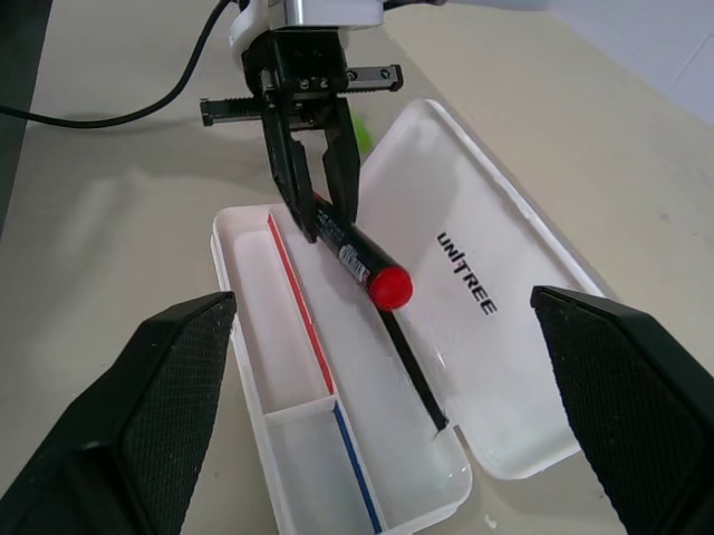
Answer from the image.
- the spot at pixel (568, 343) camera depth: 9 cm
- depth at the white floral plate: no white floral plate visible
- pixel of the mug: not found
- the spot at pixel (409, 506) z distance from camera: 21 cm
